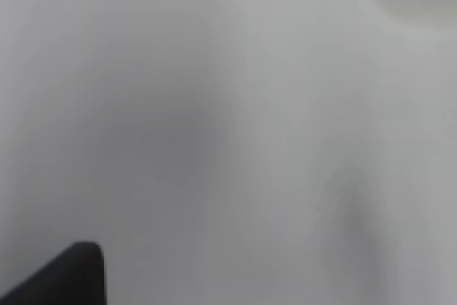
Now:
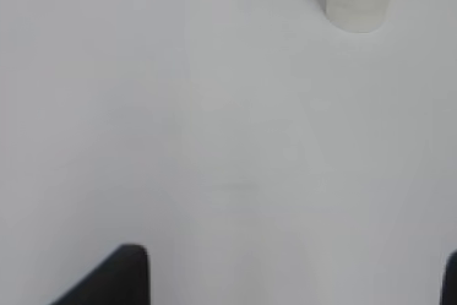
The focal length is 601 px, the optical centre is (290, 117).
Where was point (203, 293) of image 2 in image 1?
out of view
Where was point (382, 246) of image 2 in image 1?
out of view
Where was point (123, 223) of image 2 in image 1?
out of view
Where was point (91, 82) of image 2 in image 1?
out of view
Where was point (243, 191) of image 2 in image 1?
out of view
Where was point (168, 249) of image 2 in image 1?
out of view
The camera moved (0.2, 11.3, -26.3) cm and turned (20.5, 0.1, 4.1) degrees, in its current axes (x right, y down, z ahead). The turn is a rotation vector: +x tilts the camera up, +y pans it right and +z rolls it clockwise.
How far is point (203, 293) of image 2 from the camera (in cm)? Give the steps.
Same point in image 1: out of view, so can't triangulate
Estimated depth ≈ 34.8 cm
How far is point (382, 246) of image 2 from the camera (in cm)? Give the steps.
Same point in image 1: out of view, so can't triangulate
Estimated depth ≈ 37.2 cm
